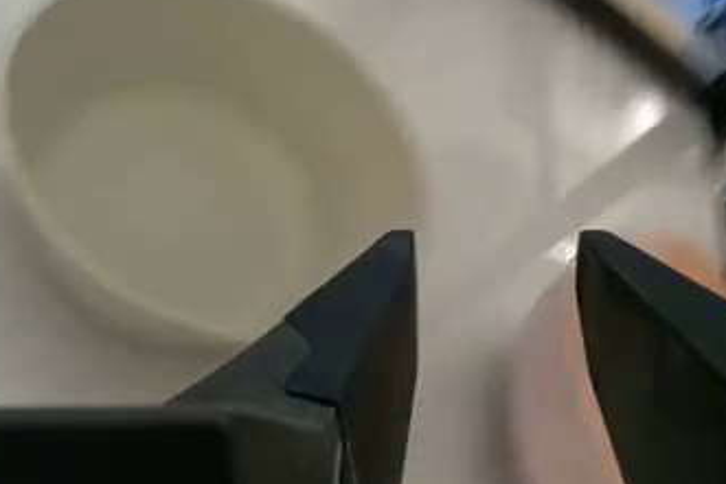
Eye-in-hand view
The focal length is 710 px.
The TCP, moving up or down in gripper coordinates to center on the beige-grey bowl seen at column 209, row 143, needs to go 62 millimeters down.
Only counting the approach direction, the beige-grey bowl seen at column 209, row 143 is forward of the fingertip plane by 225 millimeters.
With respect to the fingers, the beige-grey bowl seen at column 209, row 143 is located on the left.
